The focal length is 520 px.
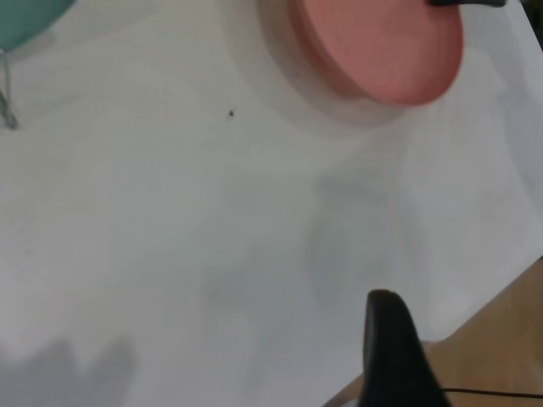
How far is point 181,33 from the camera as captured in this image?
0.978 ft

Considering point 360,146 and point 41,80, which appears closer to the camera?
point 41,80

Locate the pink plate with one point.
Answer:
(382, 41)

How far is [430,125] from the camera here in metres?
0.393

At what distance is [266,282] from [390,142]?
0.472 ft

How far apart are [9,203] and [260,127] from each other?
141 millimetres

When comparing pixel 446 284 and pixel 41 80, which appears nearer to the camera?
pixel 41 80

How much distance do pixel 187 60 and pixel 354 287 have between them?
0.558 feet

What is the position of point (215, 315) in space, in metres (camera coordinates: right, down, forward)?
(-0.034, 0.057, 0.278)

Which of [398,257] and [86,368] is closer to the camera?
[86,368]

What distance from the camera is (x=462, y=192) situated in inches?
15.74

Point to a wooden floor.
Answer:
[501, 338]

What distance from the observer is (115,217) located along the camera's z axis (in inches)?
10.36

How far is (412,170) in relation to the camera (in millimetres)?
375

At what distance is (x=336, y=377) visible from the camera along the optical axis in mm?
314

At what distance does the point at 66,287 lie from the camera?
24.8 cm

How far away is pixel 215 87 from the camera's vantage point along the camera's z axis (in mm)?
302

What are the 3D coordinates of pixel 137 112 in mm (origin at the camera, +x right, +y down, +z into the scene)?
(-74, -52, 278)

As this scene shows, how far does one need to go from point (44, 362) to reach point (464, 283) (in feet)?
0.932
